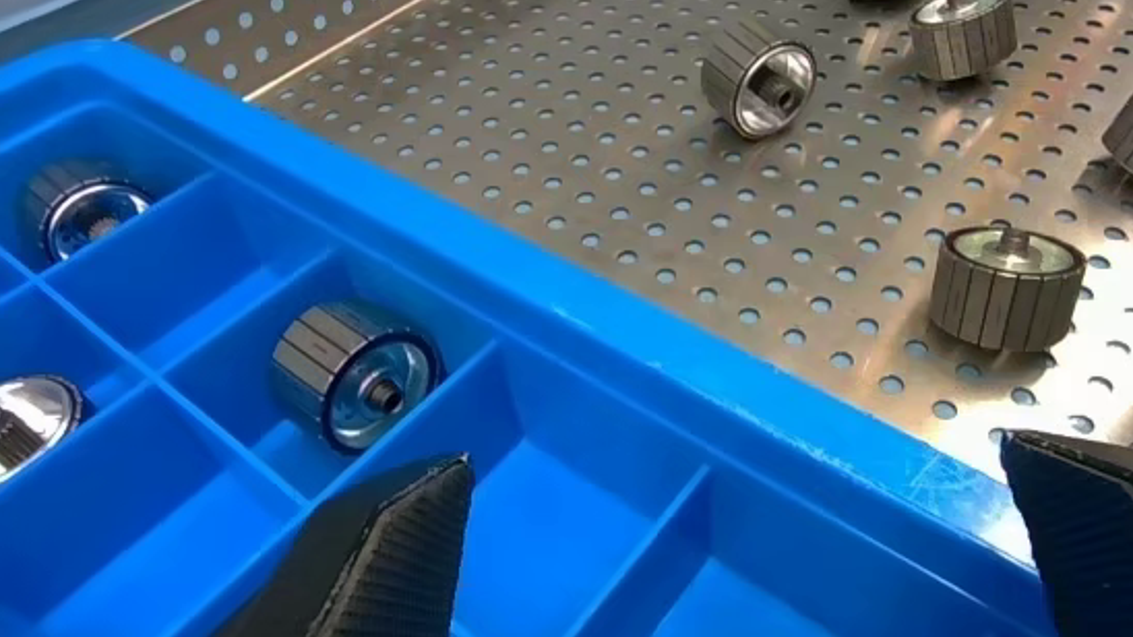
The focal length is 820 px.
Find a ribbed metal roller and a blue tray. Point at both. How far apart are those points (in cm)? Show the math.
Ribbed metal roller: at (962, 32), depth ≈ 31.7 cm
Blue tray: at (751, 621), depth ≈ 18.3 cm
Offset in the image plane ≈ 21.1 cm
Depth offset = 31.7 - 18.3 = 13.4 cm
Straight-line distance = √(offset in the image plane² + depth offset²) = √(21.1² + 13.4²) = 25.0 cm
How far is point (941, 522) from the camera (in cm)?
12.9
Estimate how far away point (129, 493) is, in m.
0.194
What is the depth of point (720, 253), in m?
0.271
